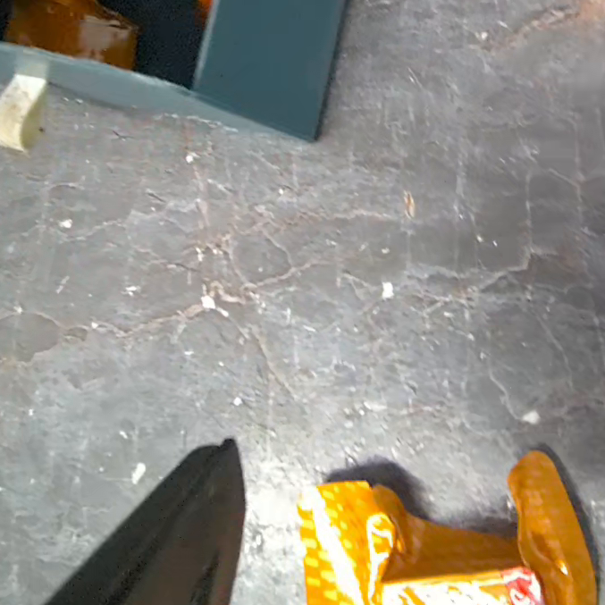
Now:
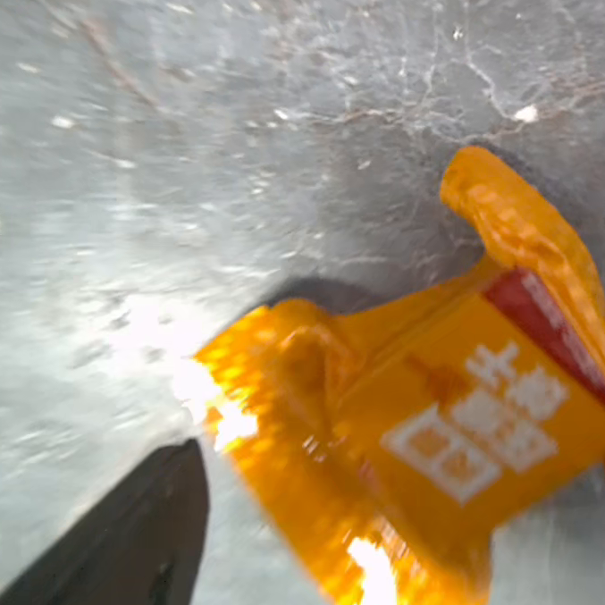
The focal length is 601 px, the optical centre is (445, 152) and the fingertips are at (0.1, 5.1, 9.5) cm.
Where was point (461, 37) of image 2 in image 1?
[485, 358]
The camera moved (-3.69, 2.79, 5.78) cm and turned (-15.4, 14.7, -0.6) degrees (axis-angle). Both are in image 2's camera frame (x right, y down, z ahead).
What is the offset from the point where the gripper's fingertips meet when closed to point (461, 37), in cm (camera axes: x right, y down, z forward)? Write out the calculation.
Same point in image 1: (485, 358)
Lens distortion: small, but non-square pixels can throw off triangulation
Depth ~ 11.7 cm
Right of the camera = (x - centre x) * depth / focal length = (461 - 445) * 11.7 / 601 = 0.3 cm
Down from the camera = (y - centre y) * depth / focal length = (37 - 152) * 11.7 / 601 = -2.2 cm
Offset = (right, down, depth) - fingertips = (0.3, -2.2, 11.7) - (0.1, 5.1, 9.5) = (0.2, -7.3, 2.2) cm
Between the fingers? no
